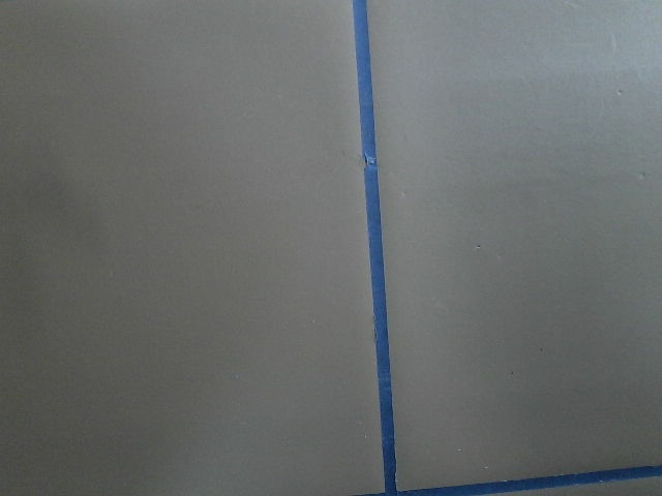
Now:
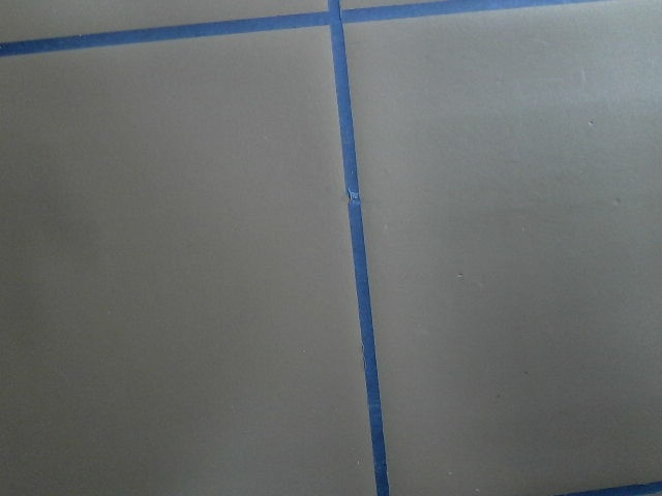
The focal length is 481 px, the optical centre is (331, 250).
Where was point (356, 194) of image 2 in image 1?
[373, 159]
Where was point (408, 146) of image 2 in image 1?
[428, 110]
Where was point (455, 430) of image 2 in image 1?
[466, 406]
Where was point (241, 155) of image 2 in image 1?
[254, 114]
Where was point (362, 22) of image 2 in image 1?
out of view
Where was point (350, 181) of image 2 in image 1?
[367, 145]
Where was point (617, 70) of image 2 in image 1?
[648, 38]
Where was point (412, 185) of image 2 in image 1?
[431, 151]
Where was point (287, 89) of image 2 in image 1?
[303, 45]
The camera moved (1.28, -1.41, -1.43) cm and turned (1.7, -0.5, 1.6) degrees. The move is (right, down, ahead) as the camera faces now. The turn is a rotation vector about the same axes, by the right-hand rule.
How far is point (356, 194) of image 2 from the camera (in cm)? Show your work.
Same point in image 1: (373, 159)
Lens distortion: small
Corrected for the turn = (373, 159) rotated by (-1.7, 0.5, -1.6) degrees = (375, 172)
Parallax in y = 172 - 194 = -22 px
Pixels from centre = 172 - 250 = -78 px
Depth = (focal length * move down - pixels from centre * move ahead) / parallax = (481 * (-1.41) - (-78) * (-1.43)) / (-22) = (-678.21 - 111.54) / (-22) = -789.75 / (-22) = 35.9 cm
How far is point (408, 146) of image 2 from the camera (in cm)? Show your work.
Same point in image 1: (428, 110)
Lens distortion: small
Corrected for the turn = (428, 110) rotated by (-1.7, 0.5, -1.6) degrees = (428, 122)
Parallax in y = 122 - 146 = -24 px
Pixels from centre = 122 - 250 = -128 px
Depth = (focal length * move down - pixels from centre * move ahead) / parallax = (481 * (-1.41) - (-128) * (-1.43)) / (-24) = (-678.21 - 183.04) / (-24) = -861.25 / (-24) = 35.9 cm
